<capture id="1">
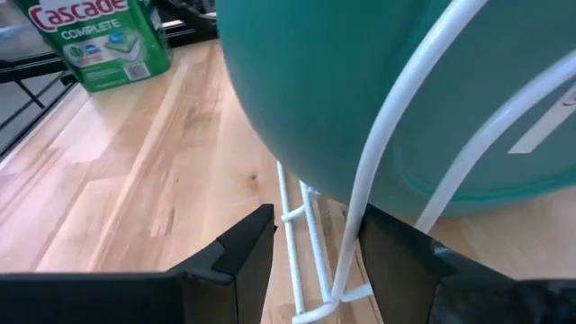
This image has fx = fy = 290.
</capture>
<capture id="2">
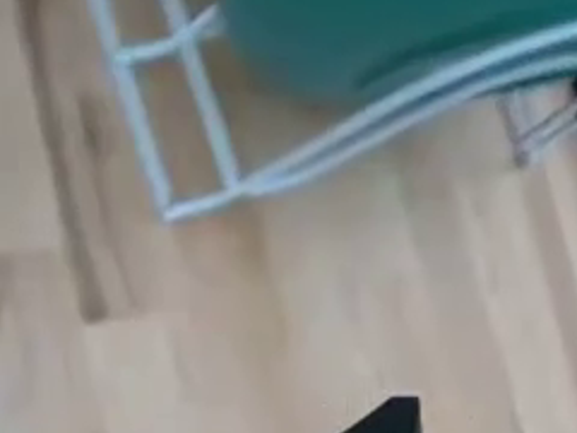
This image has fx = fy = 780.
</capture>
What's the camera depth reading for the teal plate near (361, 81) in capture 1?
~8.2 cm
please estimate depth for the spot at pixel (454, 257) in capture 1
~6.4 cm
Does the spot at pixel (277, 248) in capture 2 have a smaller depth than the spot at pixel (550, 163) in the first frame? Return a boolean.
false
